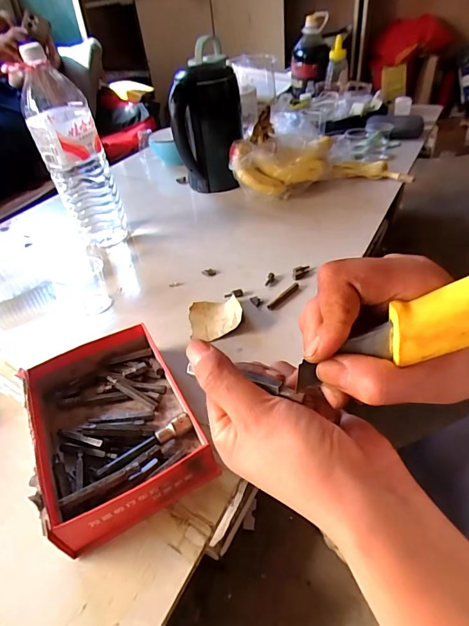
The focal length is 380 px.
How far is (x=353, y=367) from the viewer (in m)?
0.178

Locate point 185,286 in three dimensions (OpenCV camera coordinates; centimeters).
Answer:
(-8.1, -4.3, 62.4)

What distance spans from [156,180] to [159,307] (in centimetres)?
60.3

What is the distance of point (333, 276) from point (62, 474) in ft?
1.119

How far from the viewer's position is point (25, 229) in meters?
0.836

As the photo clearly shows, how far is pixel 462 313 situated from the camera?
163 mm

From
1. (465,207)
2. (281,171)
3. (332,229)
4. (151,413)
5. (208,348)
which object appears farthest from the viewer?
(465,207)

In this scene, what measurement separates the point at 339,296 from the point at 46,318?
560 mm

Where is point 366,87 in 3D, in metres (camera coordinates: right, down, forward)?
(0.408, -0.696, 1.172)

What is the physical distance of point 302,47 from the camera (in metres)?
1.203

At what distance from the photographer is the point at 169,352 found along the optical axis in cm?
51.6

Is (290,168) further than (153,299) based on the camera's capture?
Yes

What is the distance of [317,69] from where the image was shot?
3.975 ft

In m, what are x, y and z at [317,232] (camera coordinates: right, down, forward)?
(0.154, -0.151, 0.708)

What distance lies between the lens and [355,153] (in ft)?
3.074

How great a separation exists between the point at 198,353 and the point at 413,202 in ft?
5.248

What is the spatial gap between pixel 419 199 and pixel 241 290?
1323 mm

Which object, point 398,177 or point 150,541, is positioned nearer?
point 150,541

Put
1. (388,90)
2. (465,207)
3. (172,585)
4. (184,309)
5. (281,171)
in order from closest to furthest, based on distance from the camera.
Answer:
1. (172,585)
2. (184,309)
3. (281,171)
4. (465,207)
5. (388,90)

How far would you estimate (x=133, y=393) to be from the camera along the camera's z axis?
1.455 ft

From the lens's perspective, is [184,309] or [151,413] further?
[184,309]

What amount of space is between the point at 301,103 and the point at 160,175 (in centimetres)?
49.7

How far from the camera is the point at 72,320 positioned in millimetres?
594
